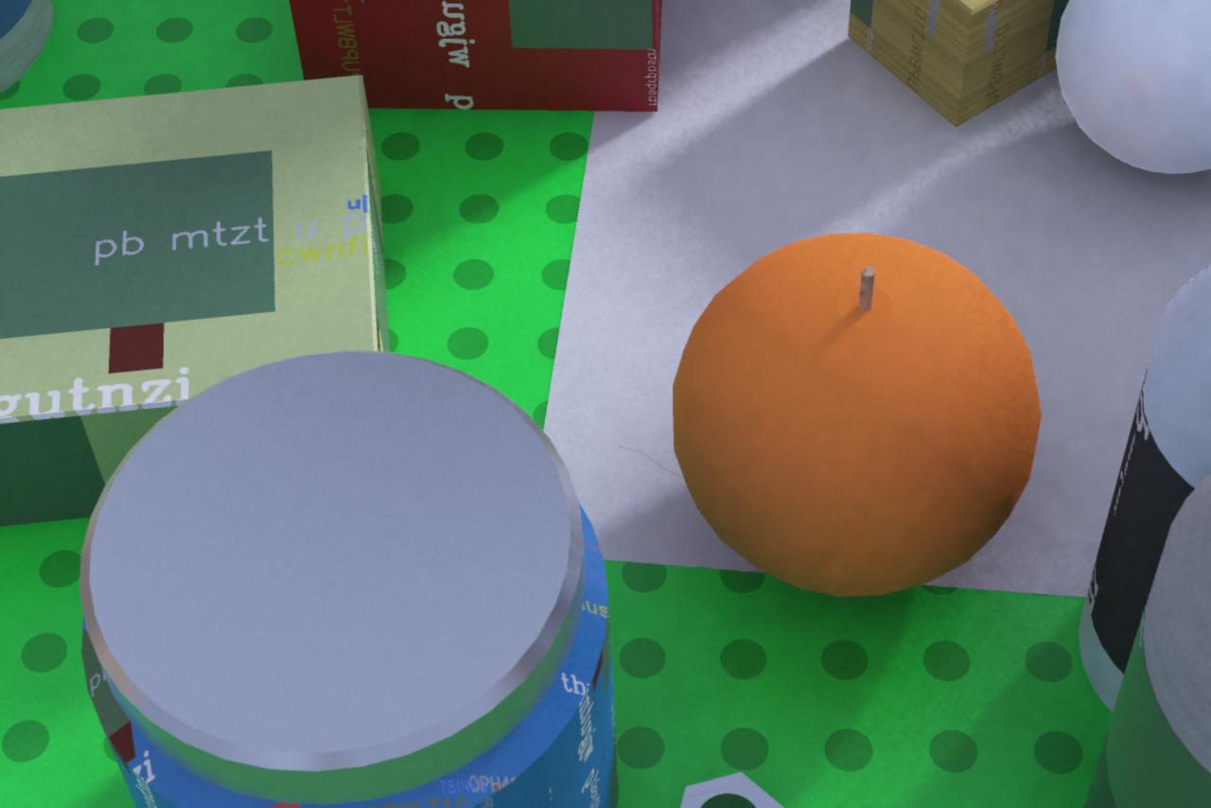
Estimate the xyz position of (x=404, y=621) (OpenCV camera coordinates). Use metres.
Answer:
(-0.032, 0.034, 0.349)

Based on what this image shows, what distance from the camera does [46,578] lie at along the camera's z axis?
471 mm

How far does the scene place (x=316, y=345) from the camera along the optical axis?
18.10 inches

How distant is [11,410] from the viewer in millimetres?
452

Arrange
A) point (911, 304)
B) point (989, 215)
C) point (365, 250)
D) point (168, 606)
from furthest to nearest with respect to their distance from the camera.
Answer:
point (989, 215) → point (365, 250) → point (911, 304) → point (168, 606)

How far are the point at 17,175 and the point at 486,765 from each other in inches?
8.22

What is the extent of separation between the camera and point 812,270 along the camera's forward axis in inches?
16.93

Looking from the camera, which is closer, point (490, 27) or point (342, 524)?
point (342, 524)

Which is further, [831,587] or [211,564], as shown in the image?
[831,587]

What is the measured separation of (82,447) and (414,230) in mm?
106

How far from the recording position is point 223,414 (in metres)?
0.375

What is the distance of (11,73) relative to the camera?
1.838 feet

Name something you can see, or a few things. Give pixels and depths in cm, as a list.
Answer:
- jar (349,599): 35.2 cm

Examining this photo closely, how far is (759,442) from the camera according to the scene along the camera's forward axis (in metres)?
0.419

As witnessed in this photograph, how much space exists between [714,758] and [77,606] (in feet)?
0.454

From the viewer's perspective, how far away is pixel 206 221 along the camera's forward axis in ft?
1.580

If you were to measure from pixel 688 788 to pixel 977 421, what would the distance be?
8.9 centimetres

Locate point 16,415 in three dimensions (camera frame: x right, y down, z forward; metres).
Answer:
(-0.120, 0.002, 0.451)
